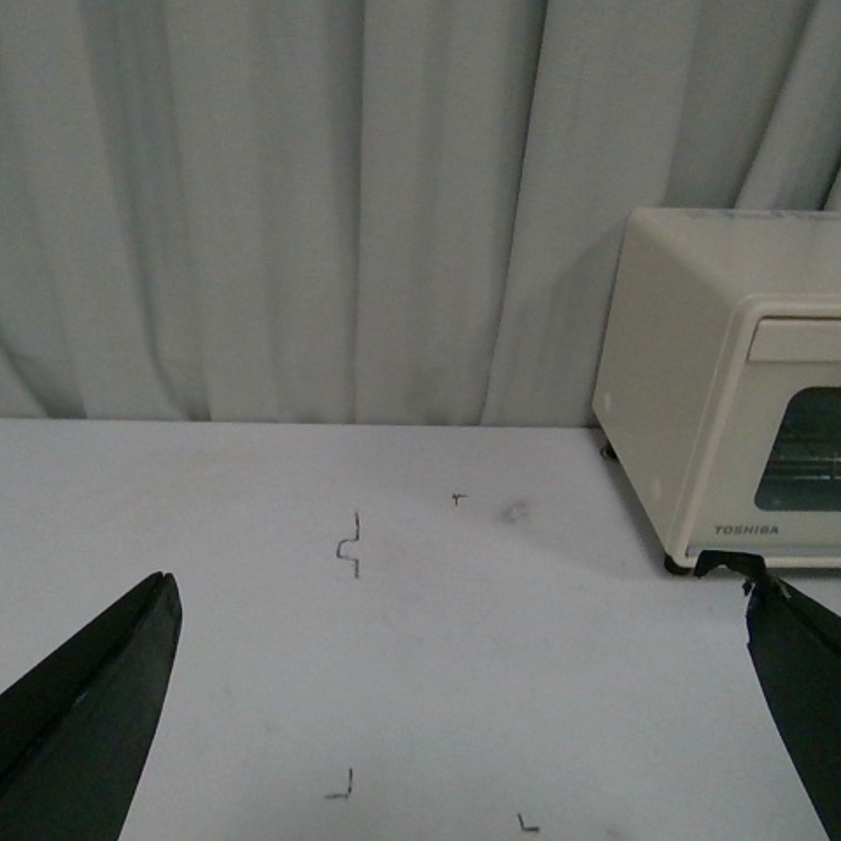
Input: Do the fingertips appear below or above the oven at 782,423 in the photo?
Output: below
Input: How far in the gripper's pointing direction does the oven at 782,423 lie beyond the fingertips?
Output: 28.7 cm
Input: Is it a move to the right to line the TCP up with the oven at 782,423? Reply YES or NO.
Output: YES
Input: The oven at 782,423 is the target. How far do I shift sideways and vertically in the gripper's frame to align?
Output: 23.0 cm right, 13.6 cm down
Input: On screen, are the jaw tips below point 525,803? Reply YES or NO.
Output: NO
